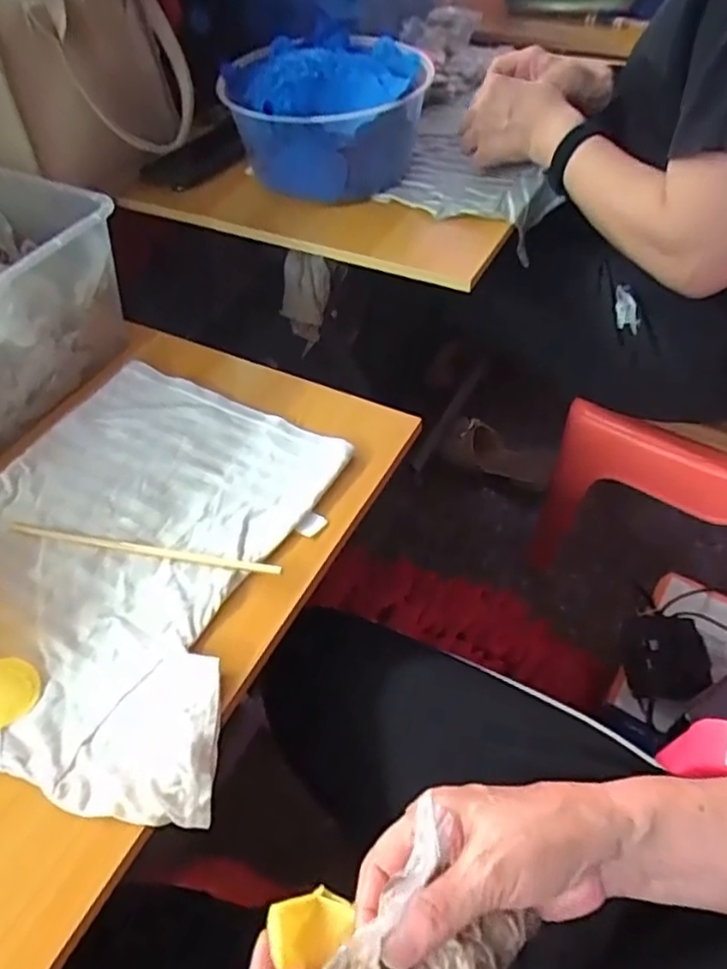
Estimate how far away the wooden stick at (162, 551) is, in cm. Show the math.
Edges: (11, 527), (280, 573)
Physical size ≈ 20.5 cm
Size in the image = √((280 - 11)² + (573 - 527)²) = 273 px
Focal length ≈ 660 px
Depth = focal length · physical size / size in the image = 660 · 20.5 / 273 = 49.6 cm
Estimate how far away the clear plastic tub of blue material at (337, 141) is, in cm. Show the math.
Edges: (216, 82), (432, 82)
Physical size ≈ 24.0 cm
Size in the image = 432 - 216 = 216 px
Depth = focal length · physical size / size in the image = 660 · 24.0 / 216 = 73.3 cm
